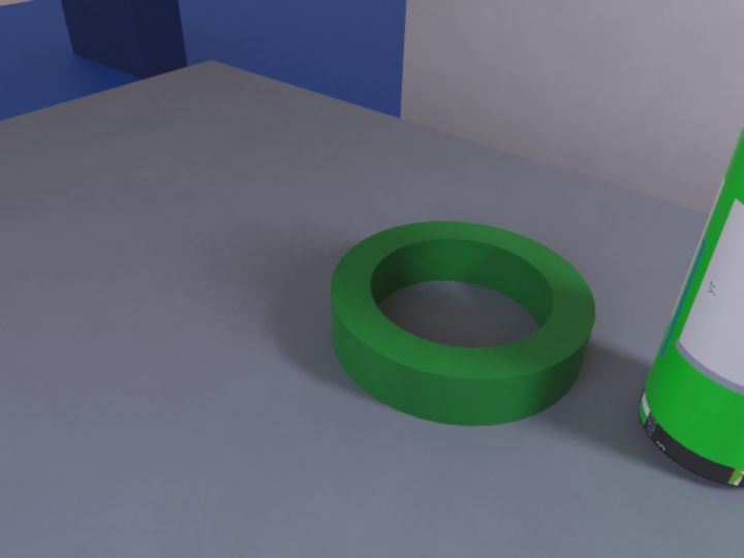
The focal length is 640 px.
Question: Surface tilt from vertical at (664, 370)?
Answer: about 0°

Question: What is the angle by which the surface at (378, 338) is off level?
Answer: about 0°

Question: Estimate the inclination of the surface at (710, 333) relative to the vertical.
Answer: about 0°

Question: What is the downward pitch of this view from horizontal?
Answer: about 36°

